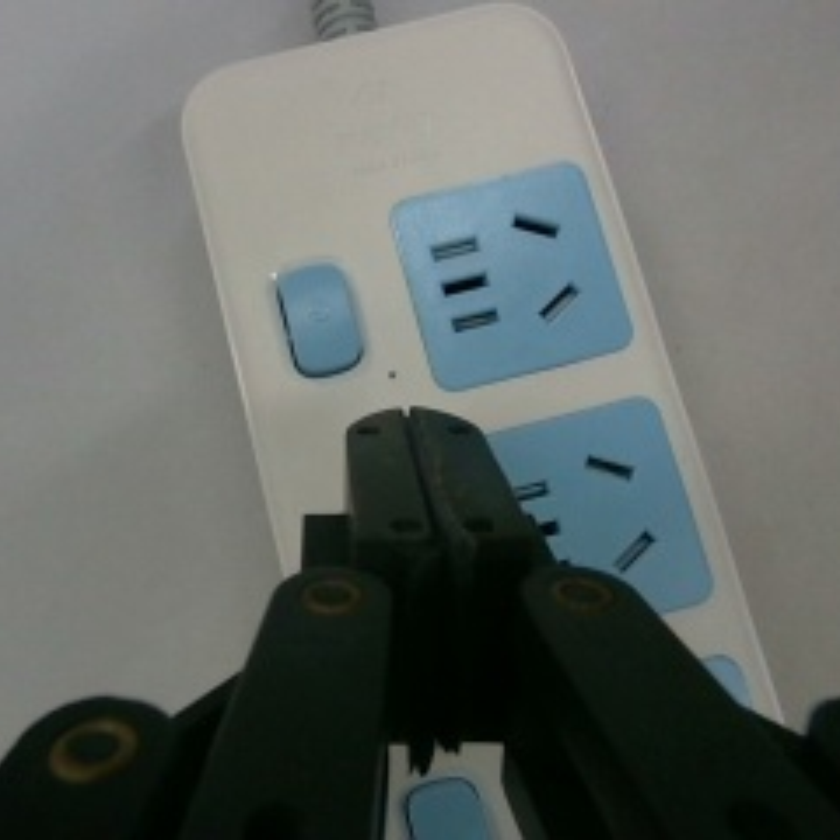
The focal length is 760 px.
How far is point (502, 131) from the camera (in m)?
0.134
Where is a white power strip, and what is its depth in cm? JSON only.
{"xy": [306, 194], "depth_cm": 13.3}
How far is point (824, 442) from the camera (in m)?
0.153
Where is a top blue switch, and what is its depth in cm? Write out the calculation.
Position in the image: (316, 320)
Edge pixels: (307, 268), (333, 373)
Size in pixels = √((333 - 307)² + (373 - 268)²) = 108 px
Real size ≈ 1.9 cm
Depth = focal length × real size / size in pixels = 760 × 1.9 / 108 = 13.4 cm
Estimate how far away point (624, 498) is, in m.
0.123
